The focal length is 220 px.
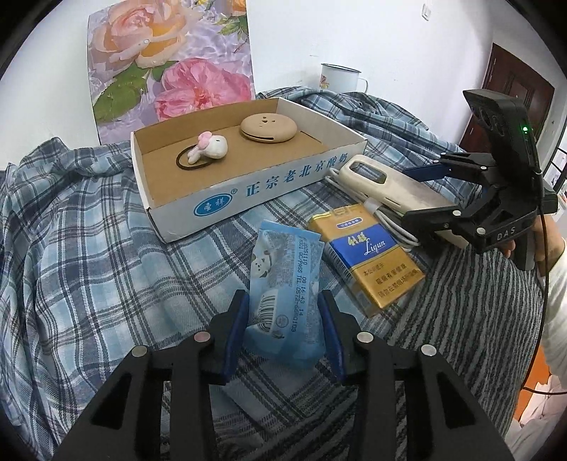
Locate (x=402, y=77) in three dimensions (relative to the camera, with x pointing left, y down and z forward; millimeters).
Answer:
(-544, -743, 678)

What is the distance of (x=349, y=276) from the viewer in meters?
0.140

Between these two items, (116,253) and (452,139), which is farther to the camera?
(452,139)

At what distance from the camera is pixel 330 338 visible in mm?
84

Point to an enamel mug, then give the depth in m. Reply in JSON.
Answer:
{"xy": [340, 76], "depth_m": 0.406}

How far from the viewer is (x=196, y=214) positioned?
15.1 cm

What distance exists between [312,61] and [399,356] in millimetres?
673

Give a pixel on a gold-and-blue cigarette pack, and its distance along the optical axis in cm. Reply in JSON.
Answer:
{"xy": [369, 255], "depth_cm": 14.6}

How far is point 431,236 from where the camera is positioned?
0.164m

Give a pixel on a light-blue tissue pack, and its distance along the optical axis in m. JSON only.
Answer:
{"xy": [284, 284], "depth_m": 0.102}

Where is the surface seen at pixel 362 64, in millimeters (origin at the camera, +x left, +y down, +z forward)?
(-276, -611, 540)

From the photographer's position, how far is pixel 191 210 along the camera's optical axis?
0.145 meters

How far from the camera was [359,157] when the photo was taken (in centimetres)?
21.2

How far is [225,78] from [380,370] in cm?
43.0

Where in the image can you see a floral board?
[170, 64]

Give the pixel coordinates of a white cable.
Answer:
(386, 220)

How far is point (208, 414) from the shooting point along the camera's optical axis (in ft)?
0.148

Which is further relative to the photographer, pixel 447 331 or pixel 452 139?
pixel 452 139

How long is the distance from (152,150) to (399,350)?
32.6cm

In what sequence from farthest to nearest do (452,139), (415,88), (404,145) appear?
(452,139) > (415,88) > (404,145)

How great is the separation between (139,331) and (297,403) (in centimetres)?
11.3

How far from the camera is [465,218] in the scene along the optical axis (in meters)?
0.120

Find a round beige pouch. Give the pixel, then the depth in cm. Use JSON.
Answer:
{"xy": [268, 128], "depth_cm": 26.9}
